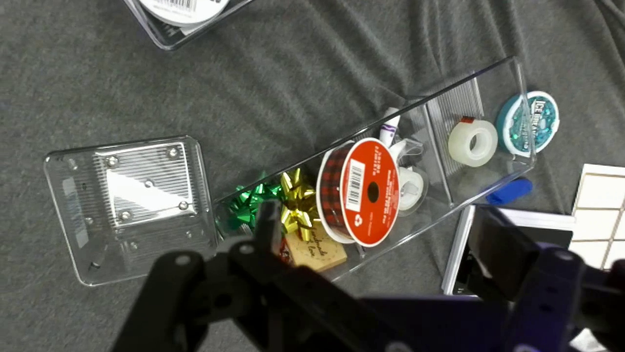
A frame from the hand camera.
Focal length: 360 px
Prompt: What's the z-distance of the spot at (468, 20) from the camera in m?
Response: 0.386

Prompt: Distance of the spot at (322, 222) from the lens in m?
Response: 0.310

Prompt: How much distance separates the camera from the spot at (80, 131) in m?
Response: 0.299

